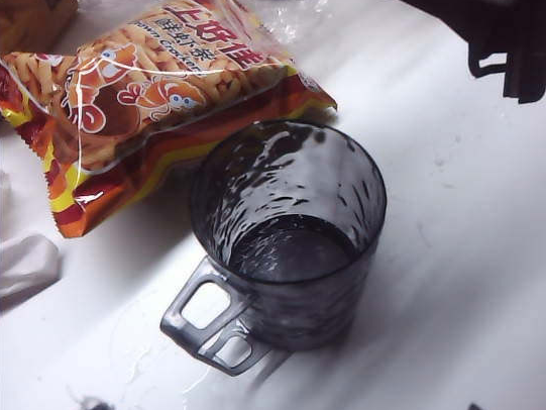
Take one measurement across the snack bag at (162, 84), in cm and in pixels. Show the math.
Actual size ≈ 16.1 cm
Endpoints: (32, 149), (268, 32)
Apparent size = √((268 - 32)² + (149 - 32)²) = 263 px
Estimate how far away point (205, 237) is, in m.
0.18
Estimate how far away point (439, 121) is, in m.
0.33
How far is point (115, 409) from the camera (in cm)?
22.8
